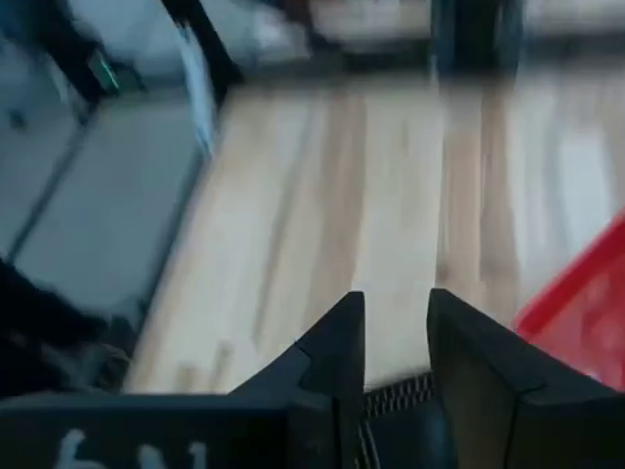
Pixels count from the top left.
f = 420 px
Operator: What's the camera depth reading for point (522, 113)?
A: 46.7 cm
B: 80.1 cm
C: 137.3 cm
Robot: A
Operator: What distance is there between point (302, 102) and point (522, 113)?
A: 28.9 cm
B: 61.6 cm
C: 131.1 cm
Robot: A
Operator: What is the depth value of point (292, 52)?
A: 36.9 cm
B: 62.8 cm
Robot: B
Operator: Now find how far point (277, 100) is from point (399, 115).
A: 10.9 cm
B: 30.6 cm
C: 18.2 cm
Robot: C
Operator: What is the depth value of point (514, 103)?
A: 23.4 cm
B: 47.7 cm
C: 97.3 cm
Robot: B
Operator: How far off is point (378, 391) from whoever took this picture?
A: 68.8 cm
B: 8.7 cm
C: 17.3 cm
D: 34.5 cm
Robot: D
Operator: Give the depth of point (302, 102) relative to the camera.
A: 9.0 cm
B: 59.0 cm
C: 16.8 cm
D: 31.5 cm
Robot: B
